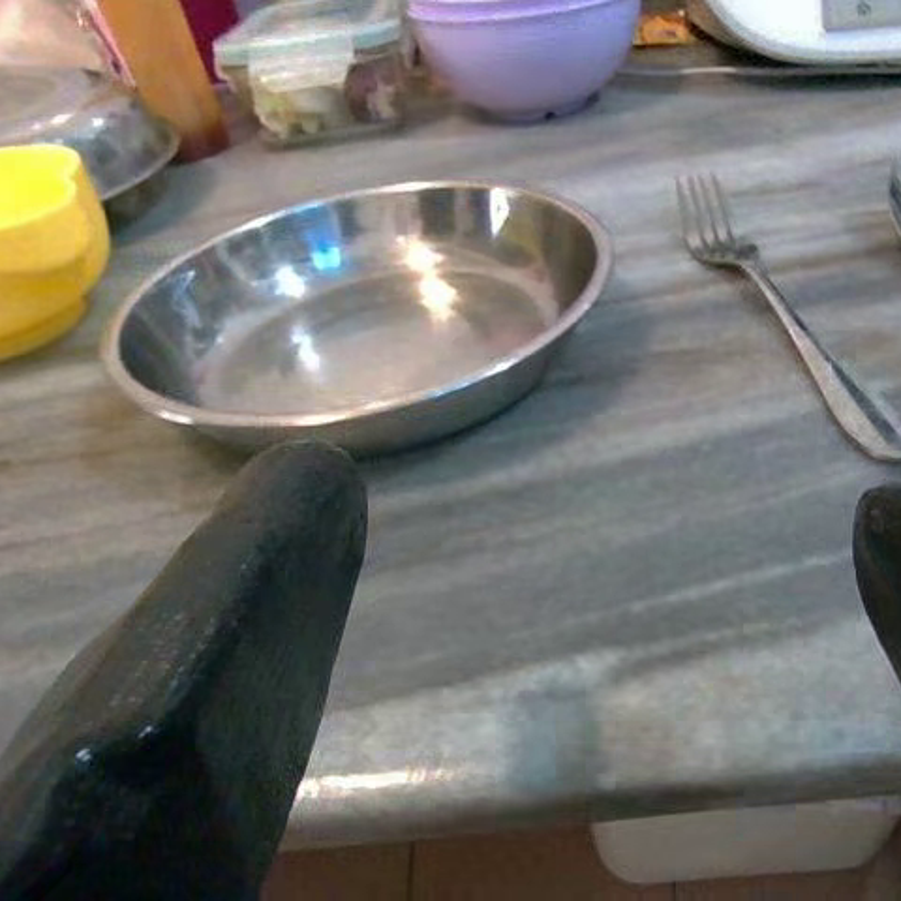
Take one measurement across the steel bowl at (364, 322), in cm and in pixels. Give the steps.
Actual size ≈ 15.2 cm
Edges: (114, 380), (610, 267)
Size in pixels = sqrt((610 - 114)^2 + (380 - 267)^2) = 509 px
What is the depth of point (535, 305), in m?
0.27
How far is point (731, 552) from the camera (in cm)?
18.9
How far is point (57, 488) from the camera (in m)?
0.23
